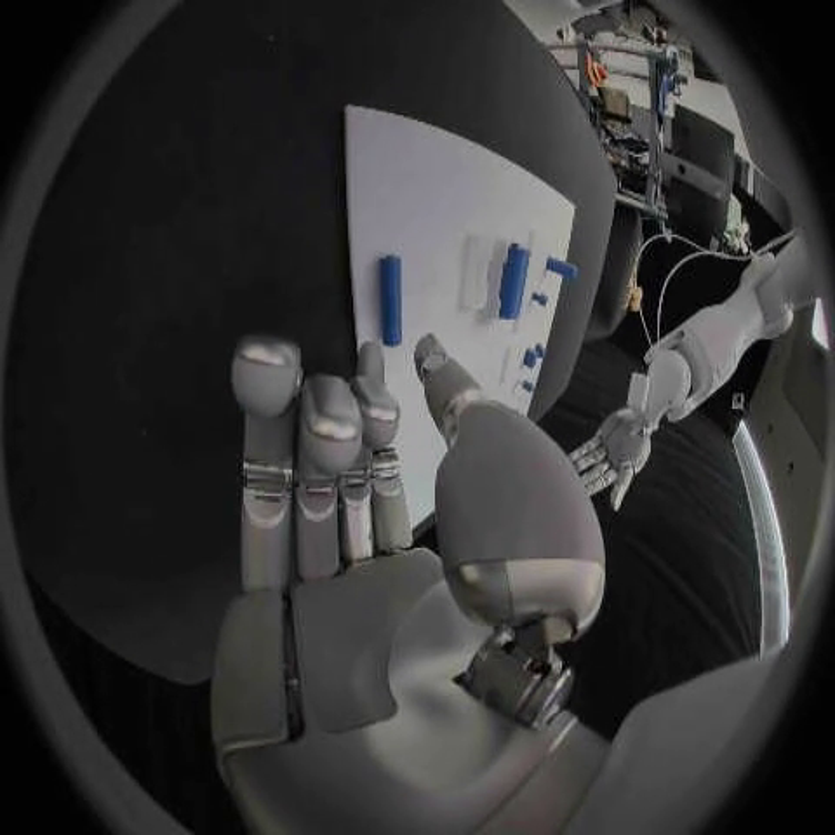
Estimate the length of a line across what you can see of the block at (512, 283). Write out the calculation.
Real size ≈ 5.8 cm
Edges: (507, 318), (519, 246)
Size in pixels = √((519 − 507)² + (318 − 246)²) = 73 px
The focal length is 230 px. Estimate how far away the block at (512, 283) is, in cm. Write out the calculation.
Depth = focal length × real size ÷ size in pixels = 230 × 5.8 ÷ 73 = 18.3 cm
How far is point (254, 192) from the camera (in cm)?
8.4
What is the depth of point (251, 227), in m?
0.091
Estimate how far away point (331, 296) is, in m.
0.138
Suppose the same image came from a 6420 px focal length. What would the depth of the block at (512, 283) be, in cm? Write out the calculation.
Depth = focal length × real size ÷ size in pixels = 6420 × 5.8 ÷ 73 = 510.1 cm
